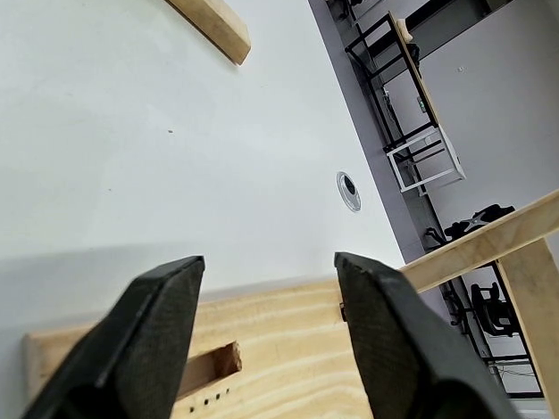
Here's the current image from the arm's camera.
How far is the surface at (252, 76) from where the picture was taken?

about 10.6 inches

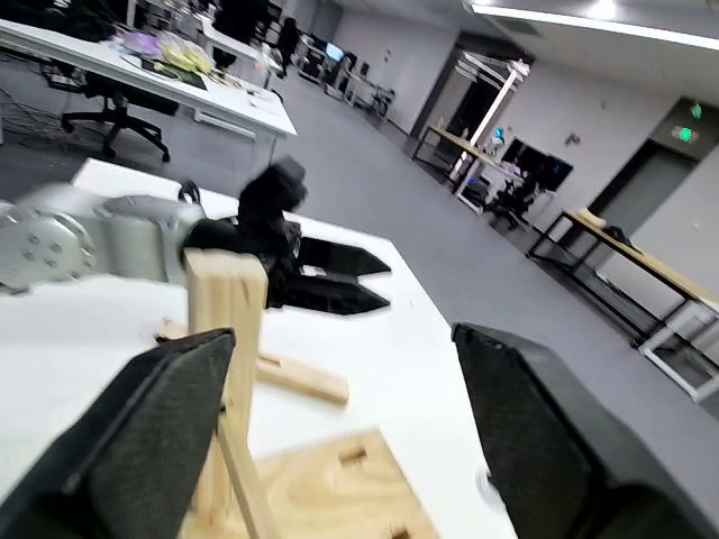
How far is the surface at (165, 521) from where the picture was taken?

about 2.6 inches

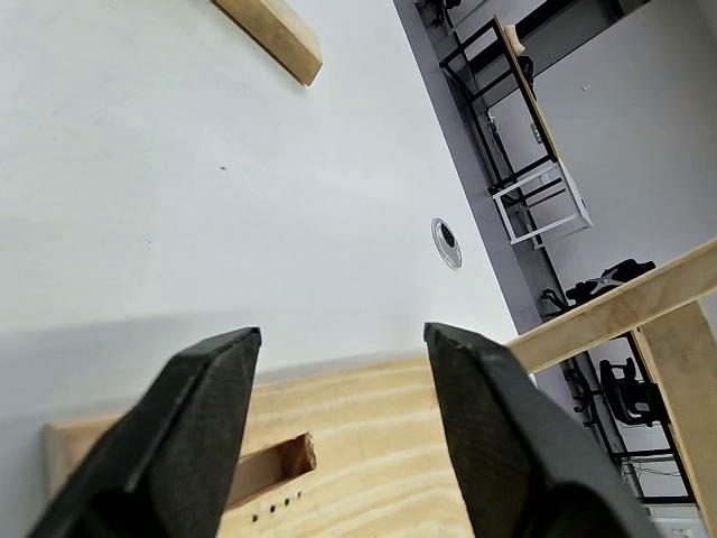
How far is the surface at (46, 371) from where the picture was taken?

about 3.8 inches

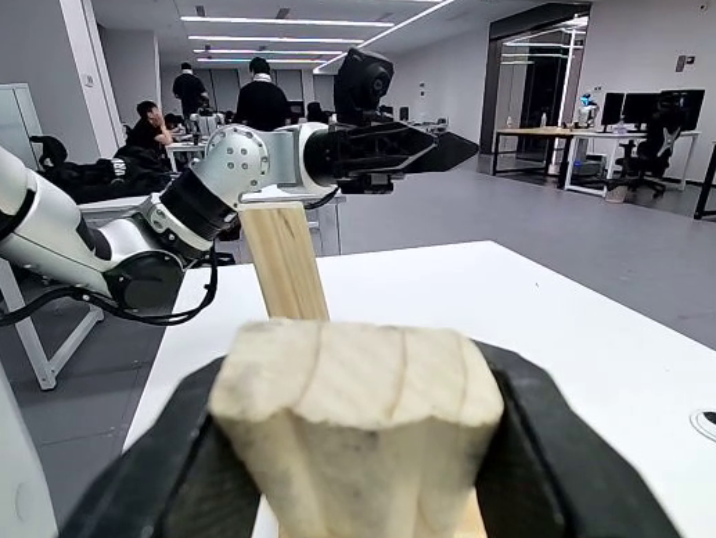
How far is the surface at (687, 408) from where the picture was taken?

about 14.6 inches

